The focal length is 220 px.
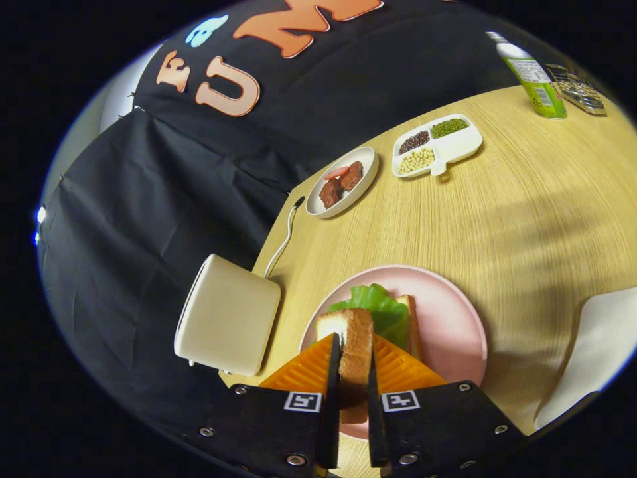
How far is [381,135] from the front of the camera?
48.7 centimetres

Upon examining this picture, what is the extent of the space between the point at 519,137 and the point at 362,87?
0.454 m

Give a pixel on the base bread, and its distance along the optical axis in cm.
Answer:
(413, 318), 15.0 cm

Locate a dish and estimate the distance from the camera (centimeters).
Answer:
(361,189), 35.3 centimeters

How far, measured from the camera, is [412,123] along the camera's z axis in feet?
1.320

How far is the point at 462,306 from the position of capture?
0.119 meters

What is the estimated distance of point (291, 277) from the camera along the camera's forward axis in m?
0.389

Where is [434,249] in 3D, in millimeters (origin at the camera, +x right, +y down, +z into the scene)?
(113, 11, 192)

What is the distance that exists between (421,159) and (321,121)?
492 mm

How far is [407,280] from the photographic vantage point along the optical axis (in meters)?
0.175

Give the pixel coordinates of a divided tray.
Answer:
(463, 143)

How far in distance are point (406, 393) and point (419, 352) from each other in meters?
0.088

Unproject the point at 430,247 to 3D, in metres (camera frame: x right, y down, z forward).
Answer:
(0.111, 0.010, 0.197)

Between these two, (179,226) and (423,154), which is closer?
(423,154)

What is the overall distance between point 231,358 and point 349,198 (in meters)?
0.362

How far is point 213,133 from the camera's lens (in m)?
0.838

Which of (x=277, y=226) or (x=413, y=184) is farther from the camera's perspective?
(x=277, y=226)

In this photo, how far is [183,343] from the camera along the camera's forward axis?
0.782ft

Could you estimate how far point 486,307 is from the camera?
0.391 ft
